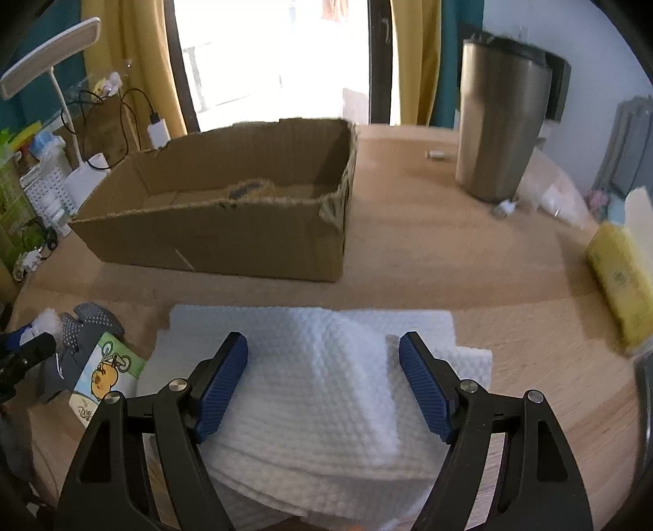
From where the picture was taken, the spot at (231, 281) is about 6.7 inches away.
Looking at the spot at (414, 384) and the spot at (399, 109), the camera sits closer to the spot at (414, 384).
For the spot at (349, 262) versus the spot at (285, 138), the deeper object is the spot at (285, 138).
The camera's distance to the spot at (396, 435) comes out to 3.8 inches.
From where the picture was taken, the spot at (210, 90) is about 57.9 inches away.
The spot at (414, 384) lies at a distance from the spot at (396, 435) of about 1.2 inches.
The actual distance between the spot at (231, 281) and the spot at (399, 109) is close to 32.4 inches.
